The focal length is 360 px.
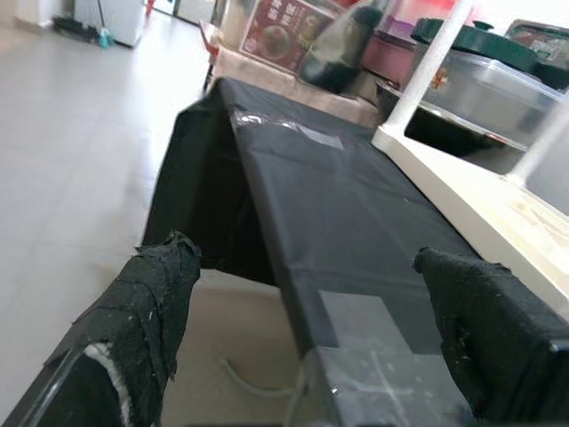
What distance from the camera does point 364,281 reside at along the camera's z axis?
0.921 ft

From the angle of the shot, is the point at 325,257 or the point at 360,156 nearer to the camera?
the point at 325,257

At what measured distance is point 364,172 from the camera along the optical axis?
51.9cm

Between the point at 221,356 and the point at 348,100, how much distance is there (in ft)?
2.79

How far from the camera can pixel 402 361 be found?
223 millimetres

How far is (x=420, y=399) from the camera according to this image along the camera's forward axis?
0.665 feet

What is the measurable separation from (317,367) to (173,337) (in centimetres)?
13.7

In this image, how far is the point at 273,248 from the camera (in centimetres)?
28.8

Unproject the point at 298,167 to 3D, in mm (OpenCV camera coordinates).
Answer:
(12, -58, 431)

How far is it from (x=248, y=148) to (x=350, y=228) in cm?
16.7

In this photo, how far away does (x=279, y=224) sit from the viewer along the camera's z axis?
0.31m

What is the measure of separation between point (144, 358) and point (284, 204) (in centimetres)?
27.5

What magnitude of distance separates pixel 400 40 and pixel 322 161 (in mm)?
864

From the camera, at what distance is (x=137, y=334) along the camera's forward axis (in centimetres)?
6.5

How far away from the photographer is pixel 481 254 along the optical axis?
17.54 inches

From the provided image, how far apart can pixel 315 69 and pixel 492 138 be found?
1.719ft

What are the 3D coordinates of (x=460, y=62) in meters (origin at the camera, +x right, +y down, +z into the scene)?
(0.416, -0.370, 0.856)

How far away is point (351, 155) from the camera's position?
0.56 metres

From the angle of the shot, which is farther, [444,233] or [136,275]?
[444,233]

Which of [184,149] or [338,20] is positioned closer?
[184,149]

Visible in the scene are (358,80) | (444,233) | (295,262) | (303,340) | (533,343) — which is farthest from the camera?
(358,80)

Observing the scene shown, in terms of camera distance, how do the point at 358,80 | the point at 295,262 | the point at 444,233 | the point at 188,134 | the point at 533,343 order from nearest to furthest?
the point at 533,343 < the point at 295,262 < the point at 444,233 < the point at 188,134 < the point at 358,80

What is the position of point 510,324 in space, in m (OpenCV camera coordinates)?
(0.042, 0.020, 0.067)
